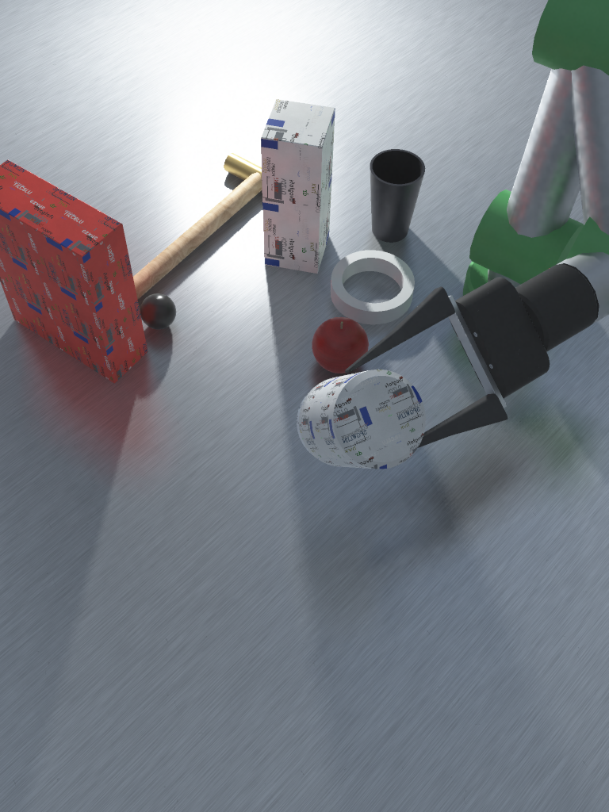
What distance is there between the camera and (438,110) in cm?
136.8

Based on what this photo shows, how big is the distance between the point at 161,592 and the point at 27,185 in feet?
1.447

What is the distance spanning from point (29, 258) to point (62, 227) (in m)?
0.075

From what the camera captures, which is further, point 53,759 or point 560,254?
point 560,254

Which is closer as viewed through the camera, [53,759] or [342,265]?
[53,759]

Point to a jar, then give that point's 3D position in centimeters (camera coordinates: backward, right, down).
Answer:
[362, 420], at (-79.0, 5.0, 1.3)

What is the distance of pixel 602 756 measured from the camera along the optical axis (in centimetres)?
83.4

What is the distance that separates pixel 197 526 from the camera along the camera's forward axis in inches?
37.89

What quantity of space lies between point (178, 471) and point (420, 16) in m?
0.930

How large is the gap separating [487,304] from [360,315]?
0.262 m

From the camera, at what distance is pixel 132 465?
100.5 centimetres

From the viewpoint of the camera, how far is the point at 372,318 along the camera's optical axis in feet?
3.662

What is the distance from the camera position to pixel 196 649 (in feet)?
2.908

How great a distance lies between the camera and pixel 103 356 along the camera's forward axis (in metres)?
1.033

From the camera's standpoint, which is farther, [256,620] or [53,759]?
[256,620]

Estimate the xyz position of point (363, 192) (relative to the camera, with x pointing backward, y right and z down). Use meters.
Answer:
(-1.263, 0.081, -0.292)

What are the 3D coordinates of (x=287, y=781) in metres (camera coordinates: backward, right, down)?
(-0.818, -0.015, 0.332)

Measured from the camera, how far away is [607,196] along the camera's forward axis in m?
0.908
